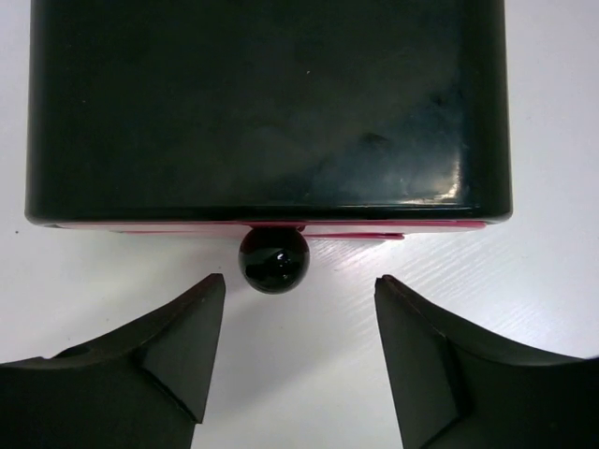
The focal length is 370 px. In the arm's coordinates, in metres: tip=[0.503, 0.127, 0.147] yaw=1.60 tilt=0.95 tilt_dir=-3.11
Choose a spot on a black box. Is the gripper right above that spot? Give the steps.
Black box: pixel (272, 104)
Where the gripper would land: (299, 281)
Error right in the image ≈ -0.008 m
Error up in the image ≈ 0.063 m
Image right, in the arm's axes = (cos(yaw), sin(yaw)) = (cos(1.60), sin(1.60)) = (-0.029, 1.000)
Image up, in the arm's axes = (-sin(yaw), cos(yaw)) = (-1.000, -0.029)
Move = error right × image right + error up × image up = -0.008 × (-0.029, 1.000) + 0.063 × (-1.000, -0.029) = (-0.063, -0.010) m
Goal = tip + move = (0.503, 0.127) + (-0.063, -0.010) = (0.440, 0.117) m
Length of the move = √((-0.063)² + (-0.010)²) = 0.064 m
Lined up (within 0.02 m)? 0.064 ≥ 0.02, so no
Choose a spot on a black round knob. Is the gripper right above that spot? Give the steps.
Black round knob: pixel (273, 261)
Where the gripper would land: (299, 281)
Error right in the image ≈ -0.011 m
Error up in the image ≈ 0.008 m
Image right, in the arm's axes = (cos(yaw), sin(yaw)) = (cos(1.60), sin(1.60)) = (-0.029, 1.000)
Image up, in the arm's axes = (-sin(yaw), cos(yaw)) = (-1.000, -0.029)
Move = error right × image right + error up × image up = -0.011 × (-0.029, 1.000) + 0.008 × (-1.000, -0.029) = (-0.008, -0.011) m
Goal = tip + move = (0.503, 0.127) + (-0.008, -0.011) = (0.495, 0.116) m
Length of the move = √((-0.008)² + (-0.011)²) = 0.014 m
Lined up (within 0.02 m)? 0.014 < 0.02, so yes
